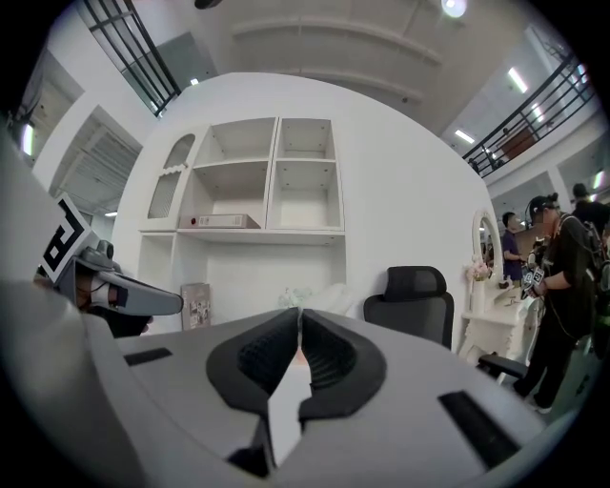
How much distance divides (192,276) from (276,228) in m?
0.511

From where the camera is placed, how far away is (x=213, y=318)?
2.169ft

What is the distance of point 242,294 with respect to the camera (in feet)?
2.278

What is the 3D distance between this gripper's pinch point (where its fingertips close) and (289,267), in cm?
63.1

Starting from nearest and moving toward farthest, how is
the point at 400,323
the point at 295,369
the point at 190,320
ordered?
the point at 295,369 < the point at 190,320 < the point at 400,323

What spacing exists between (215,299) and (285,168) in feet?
2.528

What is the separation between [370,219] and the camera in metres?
0.778

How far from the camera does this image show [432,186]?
85.7cm

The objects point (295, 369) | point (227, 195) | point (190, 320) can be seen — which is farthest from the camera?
point (227, 195)

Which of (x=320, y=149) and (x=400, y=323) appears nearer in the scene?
(x=400, y=323)

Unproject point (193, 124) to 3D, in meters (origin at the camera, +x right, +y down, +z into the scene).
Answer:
(-1.027, -1.080, 0.927)

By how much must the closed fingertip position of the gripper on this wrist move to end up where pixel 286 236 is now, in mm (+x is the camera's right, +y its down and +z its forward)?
(-62, -65, 461)

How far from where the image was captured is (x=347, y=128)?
933 mm

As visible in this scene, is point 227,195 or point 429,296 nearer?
point 429,296

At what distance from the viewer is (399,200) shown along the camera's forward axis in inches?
32.01

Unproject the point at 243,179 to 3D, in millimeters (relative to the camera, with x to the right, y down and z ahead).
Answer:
(-320, -319, 699)

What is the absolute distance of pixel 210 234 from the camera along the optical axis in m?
0.552

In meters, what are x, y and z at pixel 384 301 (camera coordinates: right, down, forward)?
(0.400, 0.307, 0.627)

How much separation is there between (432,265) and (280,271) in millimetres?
941

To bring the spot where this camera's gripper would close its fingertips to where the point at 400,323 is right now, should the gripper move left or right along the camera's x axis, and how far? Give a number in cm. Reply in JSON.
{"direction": "right", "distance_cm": 48.3}

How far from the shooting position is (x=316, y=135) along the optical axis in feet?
2.442

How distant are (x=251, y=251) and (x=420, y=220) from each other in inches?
42.01

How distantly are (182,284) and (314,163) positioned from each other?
0.801 m

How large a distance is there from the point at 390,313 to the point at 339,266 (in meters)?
0.376

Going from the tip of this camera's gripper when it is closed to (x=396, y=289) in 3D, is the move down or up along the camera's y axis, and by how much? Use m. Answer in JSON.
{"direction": "down", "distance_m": 0.188}

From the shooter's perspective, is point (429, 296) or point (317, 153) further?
point (317, 153)

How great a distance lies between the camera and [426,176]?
2.862ft
